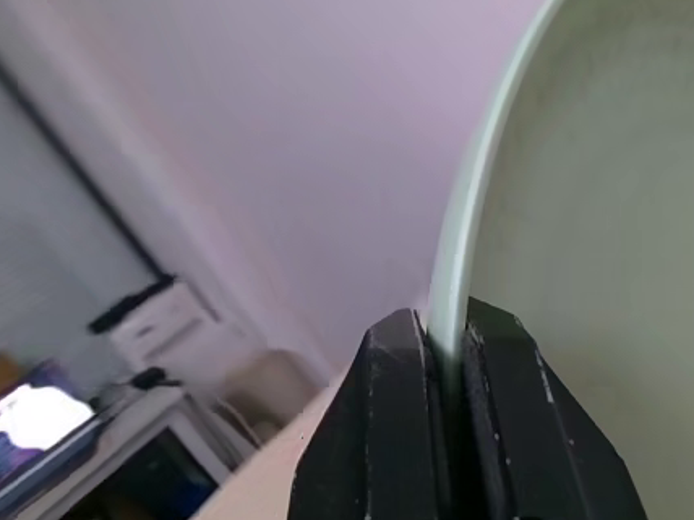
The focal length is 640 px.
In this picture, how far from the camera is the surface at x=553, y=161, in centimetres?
I'd say 12.1 cm.
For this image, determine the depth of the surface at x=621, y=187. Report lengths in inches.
The camera is 5.2 in from the surface at x=621, y=187.
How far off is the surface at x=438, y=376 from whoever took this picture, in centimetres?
Maybe 8.0 cm.
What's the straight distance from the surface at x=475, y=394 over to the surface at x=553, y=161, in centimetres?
Straight line: 6.5 cm.
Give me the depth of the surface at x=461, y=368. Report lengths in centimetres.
7.9 cm from the camera.
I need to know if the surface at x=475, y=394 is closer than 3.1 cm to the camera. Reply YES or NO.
NO
